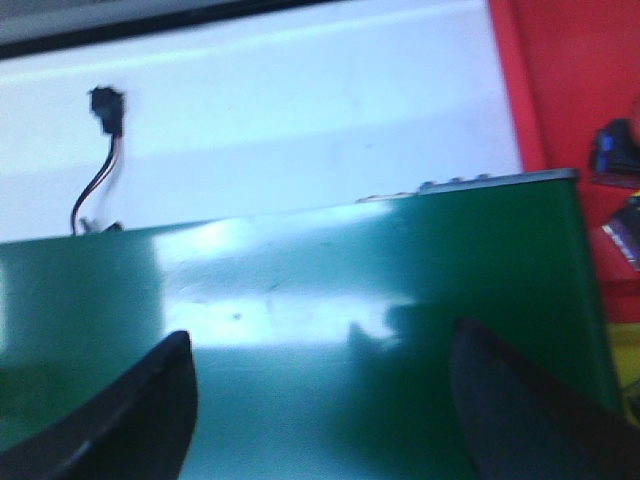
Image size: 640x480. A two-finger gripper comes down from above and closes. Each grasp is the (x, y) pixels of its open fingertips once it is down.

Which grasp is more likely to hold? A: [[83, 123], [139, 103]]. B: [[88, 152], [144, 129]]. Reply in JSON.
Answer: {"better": "A", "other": "slips"}

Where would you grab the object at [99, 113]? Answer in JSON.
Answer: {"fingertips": [[86, 121], [136, 104]]}

